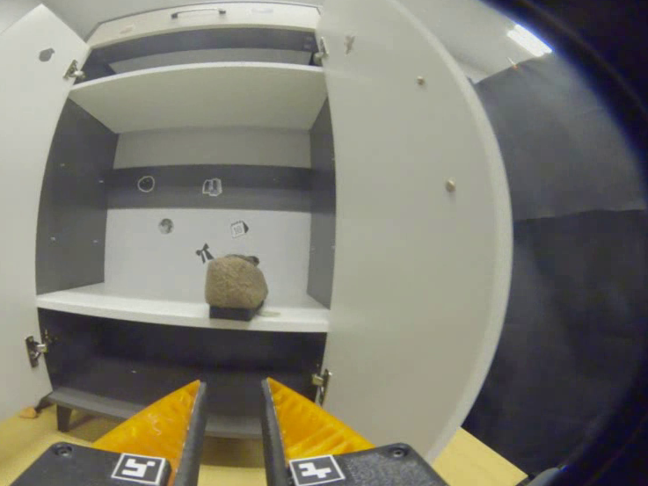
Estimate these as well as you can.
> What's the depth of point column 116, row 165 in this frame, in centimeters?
52.6 cm.
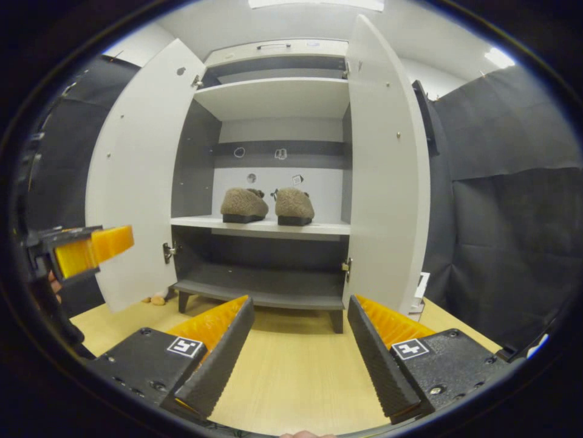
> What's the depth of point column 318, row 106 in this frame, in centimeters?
54.9 cm.
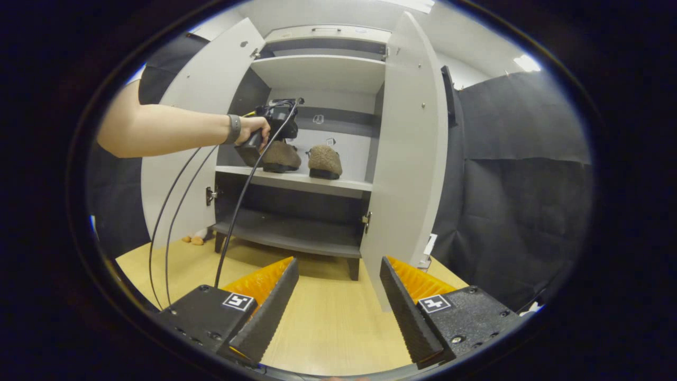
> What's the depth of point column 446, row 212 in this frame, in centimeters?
97.5 cm.
